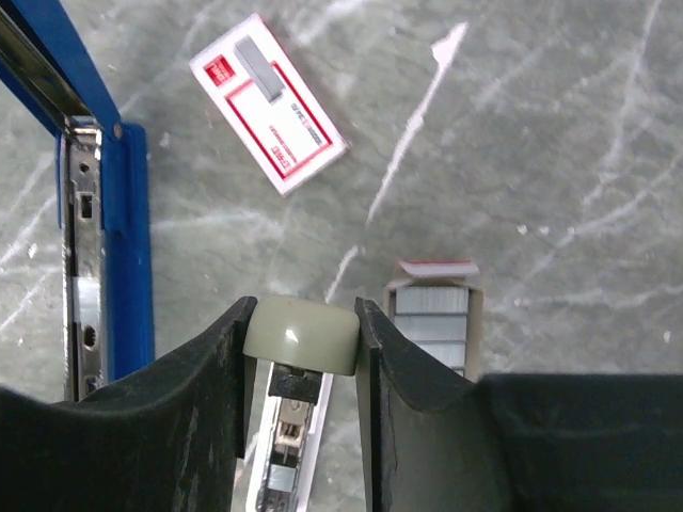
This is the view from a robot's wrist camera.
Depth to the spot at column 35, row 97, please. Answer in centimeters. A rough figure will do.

15cm

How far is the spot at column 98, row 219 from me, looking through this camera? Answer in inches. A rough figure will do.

7in

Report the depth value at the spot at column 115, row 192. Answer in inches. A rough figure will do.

8in

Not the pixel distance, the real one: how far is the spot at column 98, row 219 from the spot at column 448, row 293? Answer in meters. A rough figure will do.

0.16m

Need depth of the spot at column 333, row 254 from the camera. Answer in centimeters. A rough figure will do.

22cm

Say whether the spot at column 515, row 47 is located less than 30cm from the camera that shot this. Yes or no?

yes

